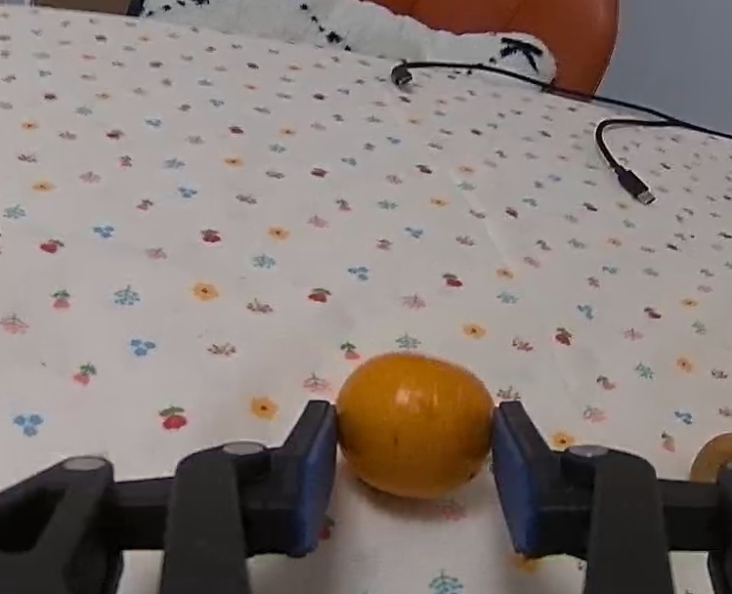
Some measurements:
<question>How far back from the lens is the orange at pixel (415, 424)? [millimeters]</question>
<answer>Looks like 151 millimeters.</answer>
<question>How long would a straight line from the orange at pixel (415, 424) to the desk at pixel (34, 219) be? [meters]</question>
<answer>Roughly 0.154 meters.</answer>
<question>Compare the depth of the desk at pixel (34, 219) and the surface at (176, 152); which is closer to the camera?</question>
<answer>Pretty sure it's the desk at pixel (34, 219).</answer>
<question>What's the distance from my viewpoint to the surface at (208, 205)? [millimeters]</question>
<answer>Around 263 millimeters.</answer>
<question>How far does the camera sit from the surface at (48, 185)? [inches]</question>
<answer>Depth: 9.6 inches.</answer>
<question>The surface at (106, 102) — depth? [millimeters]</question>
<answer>About 308 millimeters.</answer>
